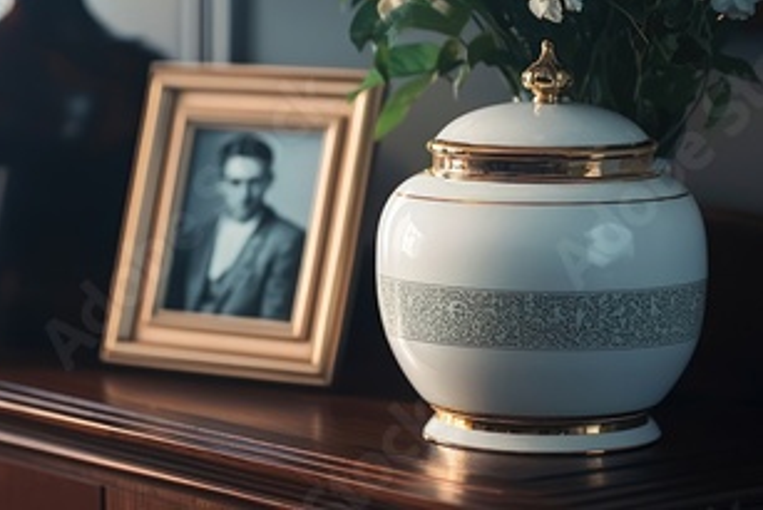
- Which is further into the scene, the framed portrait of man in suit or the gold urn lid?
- The framed portrait of man in suit.
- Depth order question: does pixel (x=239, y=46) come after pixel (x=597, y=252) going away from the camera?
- Yes.
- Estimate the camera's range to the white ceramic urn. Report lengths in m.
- 2.05m.
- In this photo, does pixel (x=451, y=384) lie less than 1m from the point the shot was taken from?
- No.
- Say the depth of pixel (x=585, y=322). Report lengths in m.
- 2.05m.
